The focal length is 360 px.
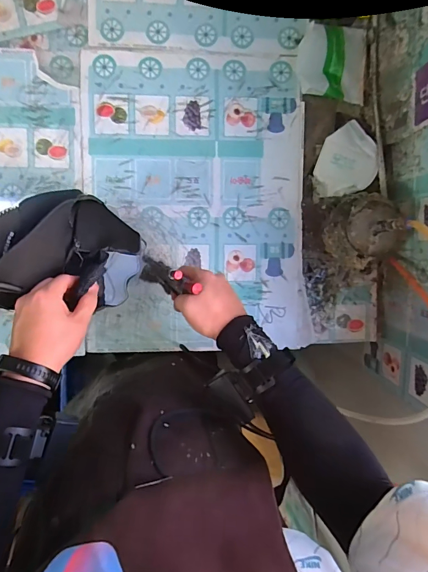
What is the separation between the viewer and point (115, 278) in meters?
0.64

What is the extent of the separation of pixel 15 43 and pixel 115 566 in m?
0.78

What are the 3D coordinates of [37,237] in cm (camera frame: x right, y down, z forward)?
(-22.2, -6.1, 45.7)

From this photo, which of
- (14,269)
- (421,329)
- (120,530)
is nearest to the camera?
(120,530)

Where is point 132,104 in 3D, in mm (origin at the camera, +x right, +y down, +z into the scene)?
(-144, -320, 643)

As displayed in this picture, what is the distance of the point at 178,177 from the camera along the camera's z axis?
0.66 metres

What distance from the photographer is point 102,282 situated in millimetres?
627

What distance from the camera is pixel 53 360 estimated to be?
0.40 metres

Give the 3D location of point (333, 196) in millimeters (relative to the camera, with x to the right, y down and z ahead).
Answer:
(216, -162, 662)

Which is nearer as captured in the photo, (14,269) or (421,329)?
(14,269)

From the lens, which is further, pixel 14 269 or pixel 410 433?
pixel 410 433

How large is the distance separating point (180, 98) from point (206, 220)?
21.9 cm

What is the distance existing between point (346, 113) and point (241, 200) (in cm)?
25.6

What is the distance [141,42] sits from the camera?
0.65 meters

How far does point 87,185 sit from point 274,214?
34.1 centimetres

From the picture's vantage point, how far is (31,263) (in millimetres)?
459

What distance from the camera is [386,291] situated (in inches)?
27.23

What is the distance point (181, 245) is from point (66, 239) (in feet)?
0.72

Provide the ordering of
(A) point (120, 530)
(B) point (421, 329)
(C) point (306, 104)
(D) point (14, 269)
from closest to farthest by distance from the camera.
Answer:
(A) point (120, 530), (D) point (14, 269), (B) point (421, 329), (C) point (306, 104)

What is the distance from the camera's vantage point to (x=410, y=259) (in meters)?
0.62

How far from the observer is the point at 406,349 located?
63.0 centimetres

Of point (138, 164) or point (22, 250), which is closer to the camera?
point (22, 250)

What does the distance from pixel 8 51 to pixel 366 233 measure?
0.68 metres
